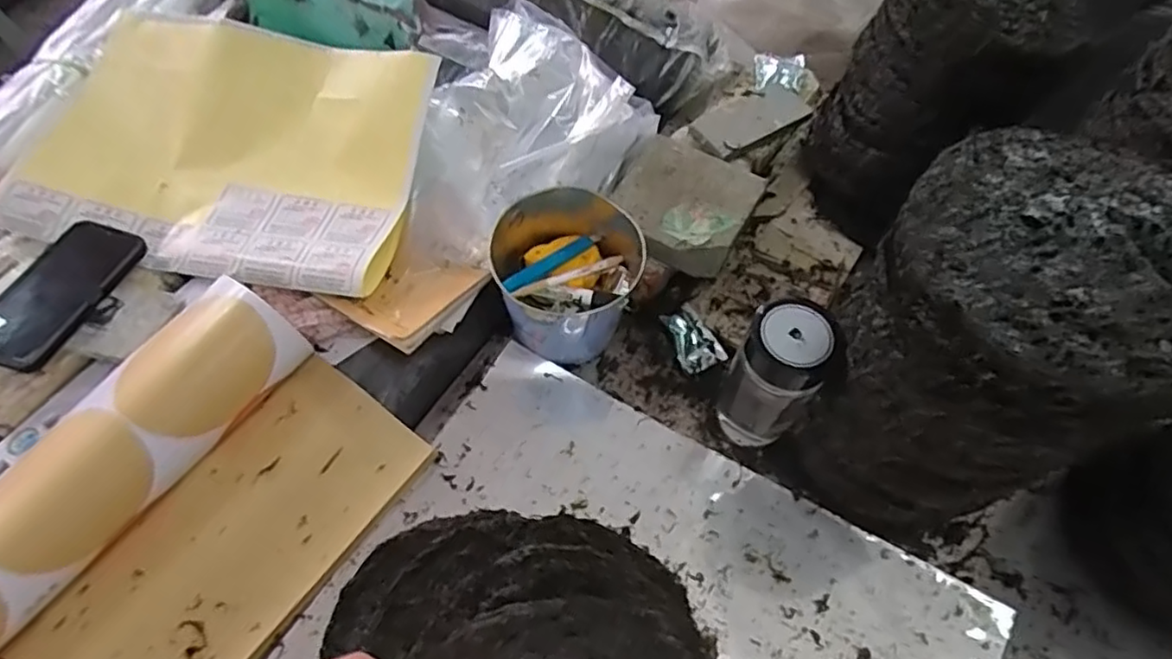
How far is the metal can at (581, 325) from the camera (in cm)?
69.5
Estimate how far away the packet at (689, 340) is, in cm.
73.2
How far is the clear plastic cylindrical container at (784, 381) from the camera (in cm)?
61.3
